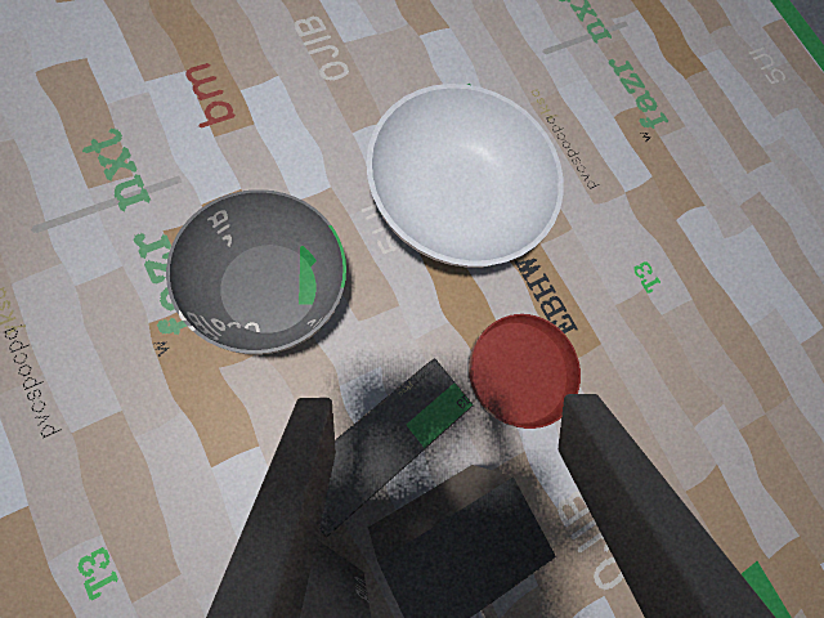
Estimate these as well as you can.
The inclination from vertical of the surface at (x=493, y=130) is 40 degrees.
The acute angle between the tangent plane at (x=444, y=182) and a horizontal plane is 0 degrees.
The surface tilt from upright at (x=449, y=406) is 90 degrees.
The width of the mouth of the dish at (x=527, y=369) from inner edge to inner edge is 0.061 meters.
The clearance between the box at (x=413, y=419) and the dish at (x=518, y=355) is 0.008 meters.
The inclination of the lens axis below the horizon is 73 degrees.
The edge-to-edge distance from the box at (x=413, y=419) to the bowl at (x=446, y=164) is 0.050 meters.
